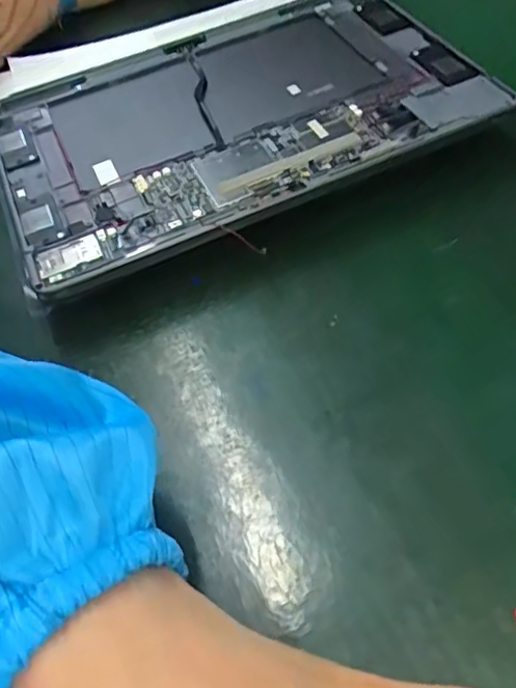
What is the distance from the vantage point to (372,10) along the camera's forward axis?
15.42 inches

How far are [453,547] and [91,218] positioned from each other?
21.6cm

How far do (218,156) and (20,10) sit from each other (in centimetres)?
23.9

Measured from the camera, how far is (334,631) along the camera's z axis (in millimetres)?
204

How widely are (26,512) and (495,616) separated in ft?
0.49

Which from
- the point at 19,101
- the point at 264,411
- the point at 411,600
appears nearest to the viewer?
the point at 411,600

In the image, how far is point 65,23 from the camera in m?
0.49

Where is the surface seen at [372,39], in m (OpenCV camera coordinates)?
(0.070, -0.186, 0.374)

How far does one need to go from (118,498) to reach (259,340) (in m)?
0.12

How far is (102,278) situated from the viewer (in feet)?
0.92

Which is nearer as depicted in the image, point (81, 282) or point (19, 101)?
point (81, 282)

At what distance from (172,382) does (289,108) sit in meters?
0.17

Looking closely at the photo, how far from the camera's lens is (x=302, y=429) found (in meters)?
0.25

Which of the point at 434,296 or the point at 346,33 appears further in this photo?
the point at 346,33

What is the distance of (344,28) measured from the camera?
1.270 ft

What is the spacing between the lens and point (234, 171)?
1.015 feet

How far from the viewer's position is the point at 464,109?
1.033 feet

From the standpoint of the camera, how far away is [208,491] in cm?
23.7

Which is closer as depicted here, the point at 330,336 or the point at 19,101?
the point at 330,336

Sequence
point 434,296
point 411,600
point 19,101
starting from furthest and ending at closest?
point 19,101, point 434,296, point 411,600

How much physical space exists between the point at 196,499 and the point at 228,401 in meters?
0.04

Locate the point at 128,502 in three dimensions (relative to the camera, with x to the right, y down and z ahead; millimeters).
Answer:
(-35, 43, 170)

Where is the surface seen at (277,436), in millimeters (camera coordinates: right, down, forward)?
(8, 37, 248)
